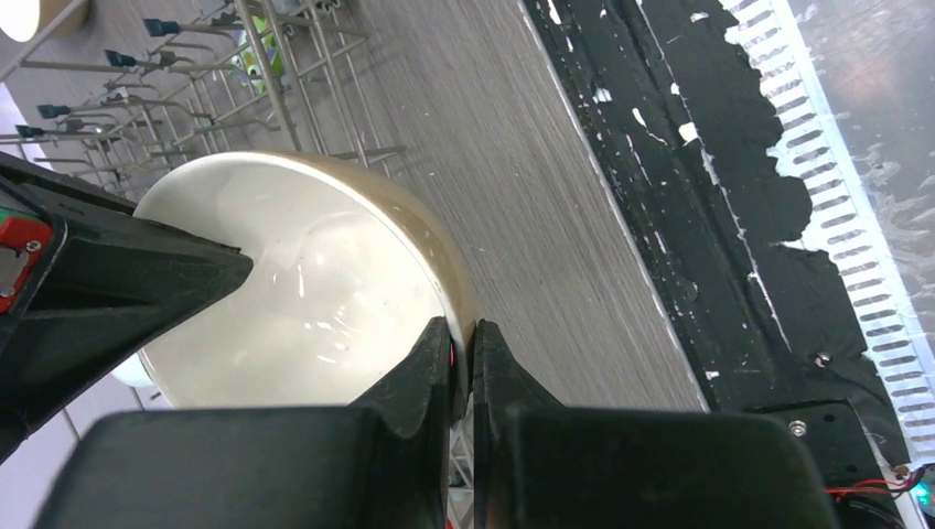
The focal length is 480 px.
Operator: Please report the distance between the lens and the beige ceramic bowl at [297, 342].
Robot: About 7.7 inches from the camera.
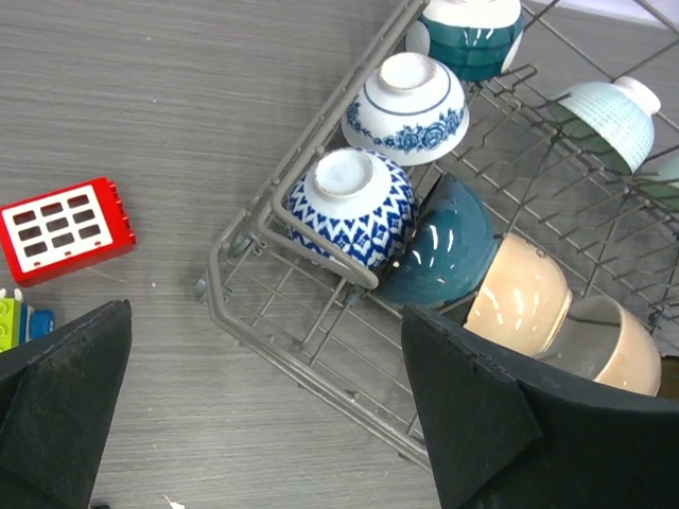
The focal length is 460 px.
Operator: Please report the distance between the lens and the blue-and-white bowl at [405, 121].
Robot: About 15.4 inches from the camera.
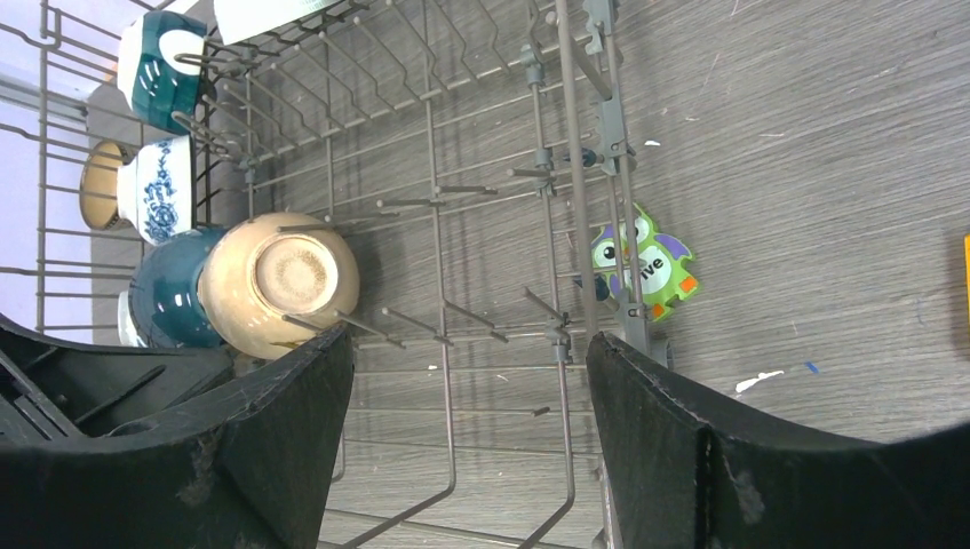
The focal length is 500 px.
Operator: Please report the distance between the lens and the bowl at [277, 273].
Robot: About 13.2 inches from the camera.
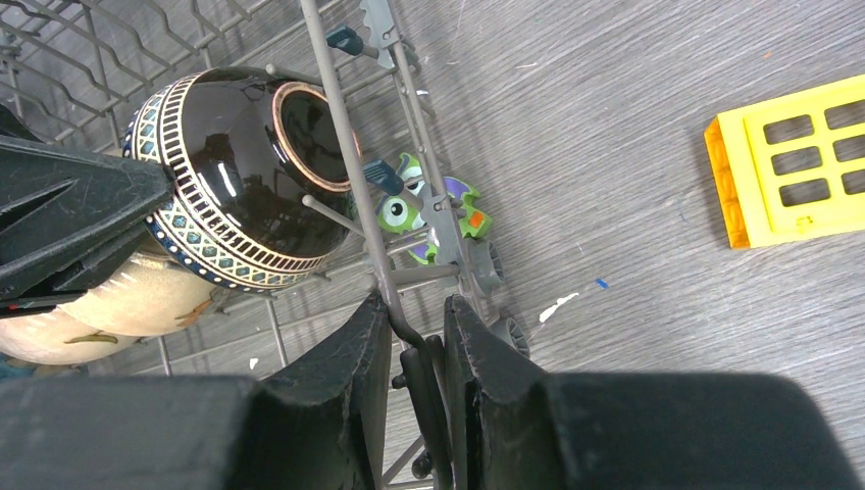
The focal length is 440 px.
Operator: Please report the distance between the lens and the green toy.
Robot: About 10.9 inches from the camera.
